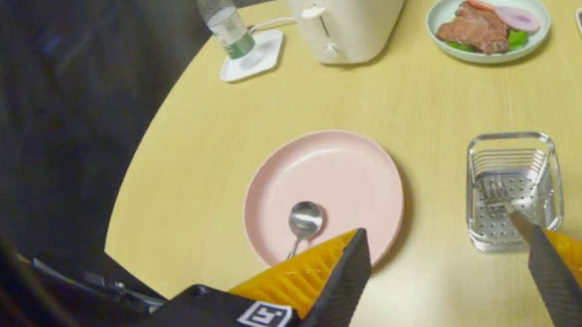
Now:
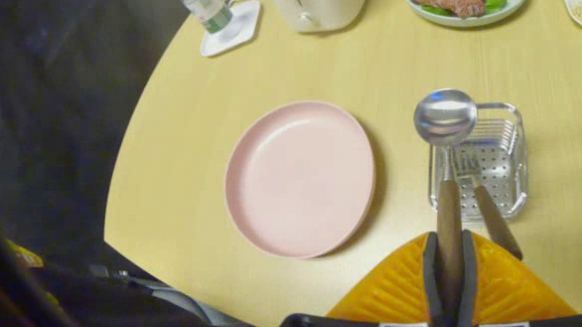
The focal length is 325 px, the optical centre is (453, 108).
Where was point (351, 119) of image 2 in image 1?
[379, 149]
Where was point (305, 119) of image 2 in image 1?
[331, 148]
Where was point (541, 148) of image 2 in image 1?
[567, 179]
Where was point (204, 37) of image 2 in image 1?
[225, 62]
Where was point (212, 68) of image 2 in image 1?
[232, 93]
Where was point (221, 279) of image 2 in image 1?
hidden
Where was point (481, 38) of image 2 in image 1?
[504, 74]
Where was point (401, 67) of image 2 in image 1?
[427, 100]
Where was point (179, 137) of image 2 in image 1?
[195, 159]
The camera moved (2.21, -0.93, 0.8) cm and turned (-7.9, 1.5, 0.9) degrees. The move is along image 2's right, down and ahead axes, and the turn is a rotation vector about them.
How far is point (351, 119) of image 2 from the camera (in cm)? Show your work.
Match in image 1: (379, 149)
Lens distortion: too large to triangulate
Estimated depth: about 36.2 cm
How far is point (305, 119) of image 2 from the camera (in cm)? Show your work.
Match in image 1: (331, 148)
Lens distortion: too large to triangulate
Estimated depth: about 38.5 cm
